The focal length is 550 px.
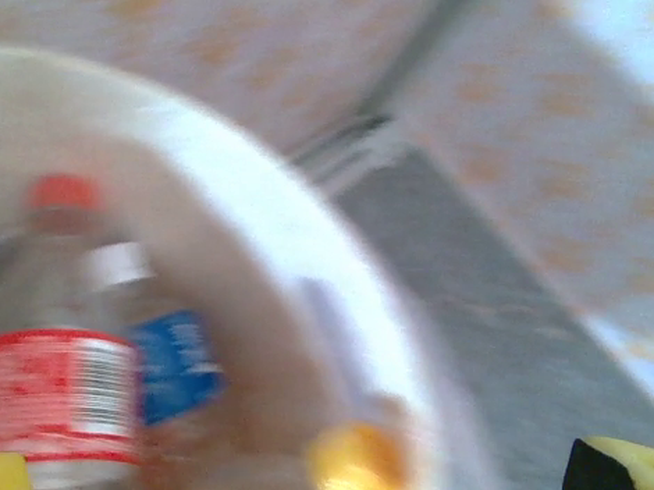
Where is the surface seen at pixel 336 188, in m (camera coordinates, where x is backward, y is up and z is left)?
(-0.613, 0.062, -0.009)

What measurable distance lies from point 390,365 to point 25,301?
160 mm

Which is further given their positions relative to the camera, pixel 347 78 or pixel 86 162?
pixel 347 78

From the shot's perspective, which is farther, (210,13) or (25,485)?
(210,13)

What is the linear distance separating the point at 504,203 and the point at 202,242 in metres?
0.505

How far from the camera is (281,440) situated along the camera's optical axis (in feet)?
0.831

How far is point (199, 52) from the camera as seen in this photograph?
0.328 metres

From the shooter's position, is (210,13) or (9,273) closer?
(9,273)

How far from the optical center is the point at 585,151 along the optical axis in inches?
23.22

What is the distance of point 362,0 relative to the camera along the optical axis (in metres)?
0.443

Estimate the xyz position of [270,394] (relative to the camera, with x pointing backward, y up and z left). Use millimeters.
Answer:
(-273, -76, 29)

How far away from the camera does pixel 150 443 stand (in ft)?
0.768

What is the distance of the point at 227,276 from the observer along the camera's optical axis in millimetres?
266

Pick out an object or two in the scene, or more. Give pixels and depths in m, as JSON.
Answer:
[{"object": "white-lined round bin", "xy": [267, 192], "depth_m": 0.217}]

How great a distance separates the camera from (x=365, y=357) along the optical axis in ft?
0.693

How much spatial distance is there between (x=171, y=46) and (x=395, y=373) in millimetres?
218

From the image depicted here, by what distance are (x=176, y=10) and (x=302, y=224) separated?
0.470 ft

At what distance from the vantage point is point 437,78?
65.4 cm
